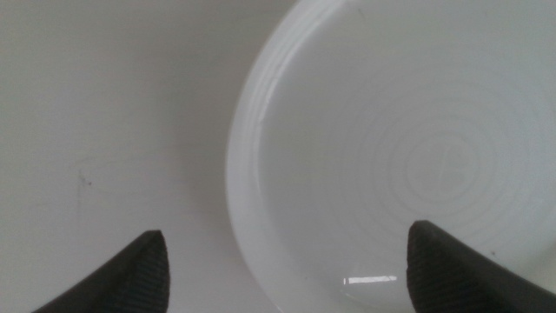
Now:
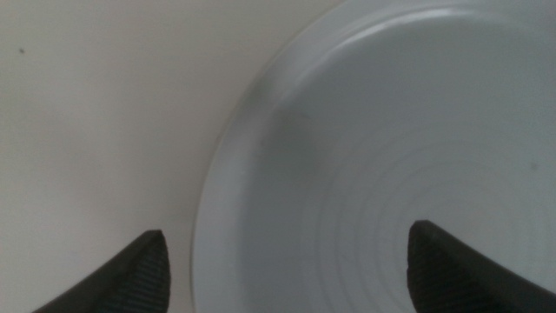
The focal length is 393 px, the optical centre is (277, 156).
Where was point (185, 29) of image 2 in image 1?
out of view
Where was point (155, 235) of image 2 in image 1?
on the gripper
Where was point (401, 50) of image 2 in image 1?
out of view
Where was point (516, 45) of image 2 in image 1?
out of view
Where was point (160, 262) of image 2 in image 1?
on the gripper
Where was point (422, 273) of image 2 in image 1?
on the gripper
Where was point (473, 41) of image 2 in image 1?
out of view
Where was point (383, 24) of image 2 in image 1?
out of view
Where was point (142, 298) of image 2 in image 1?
on the gripper
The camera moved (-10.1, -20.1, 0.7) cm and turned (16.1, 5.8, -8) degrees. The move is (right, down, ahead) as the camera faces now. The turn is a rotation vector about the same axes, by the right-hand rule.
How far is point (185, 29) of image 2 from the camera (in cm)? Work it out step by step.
Same point in image 1: out of view, so can't triangulate
Depth ≈ 15.2 cm
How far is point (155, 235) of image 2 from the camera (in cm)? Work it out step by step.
Same point in image 1: it moves with the camera, so can't triangulate
Depth ≈ 11.3 cm
